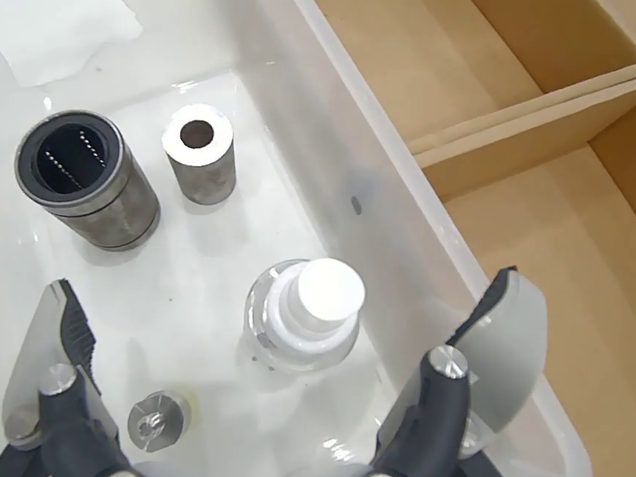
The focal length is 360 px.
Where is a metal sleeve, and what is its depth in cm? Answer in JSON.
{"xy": [199, 163], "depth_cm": 18.4}
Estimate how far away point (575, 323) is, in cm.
21.1
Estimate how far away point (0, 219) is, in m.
0.223
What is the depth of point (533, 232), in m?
0.227
